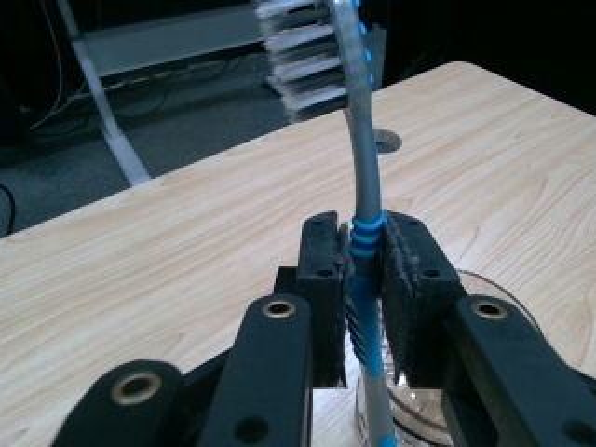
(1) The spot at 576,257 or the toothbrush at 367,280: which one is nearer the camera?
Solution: the toothbrush at 367,280
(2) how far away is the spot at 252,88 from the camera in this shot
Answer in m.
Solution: approx. 1.87 metres
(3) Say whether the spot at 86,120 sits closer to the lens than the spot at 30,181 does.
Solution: no
